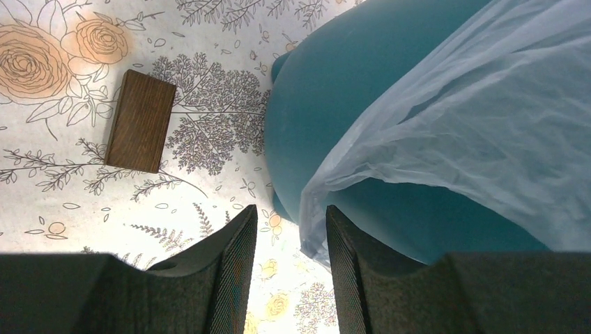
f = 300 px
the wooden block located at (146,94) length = 5.8 cm
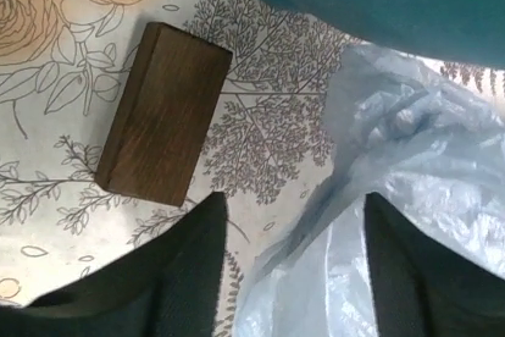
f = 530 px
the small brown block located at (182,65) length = 5.9 cm
